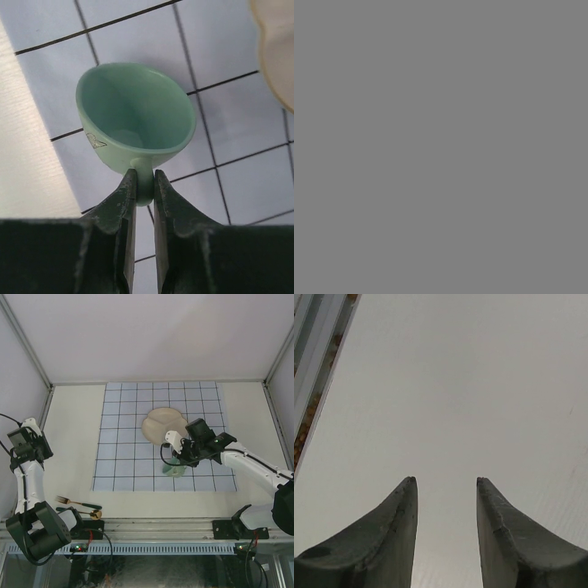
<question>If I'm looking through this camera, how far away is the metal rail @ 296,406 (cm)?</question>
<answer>approx. 29.3 cm</answer>
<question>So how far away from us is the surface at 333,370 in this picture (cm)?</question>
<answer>approx. 27.1 cm</answer>
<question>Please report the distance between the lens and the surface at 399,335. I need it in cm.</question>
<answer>approx. 26.6 cm</answer>
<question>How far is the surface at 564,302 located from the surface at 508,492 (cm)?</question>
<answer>approx. 15.1 cm</answer>
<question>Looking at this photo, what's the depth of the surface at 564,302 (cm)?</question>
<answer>approx. 26.2 cm</answer>
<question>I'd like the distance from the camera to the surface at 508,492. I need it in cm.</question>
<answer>approx. 26.6 cm</answer>
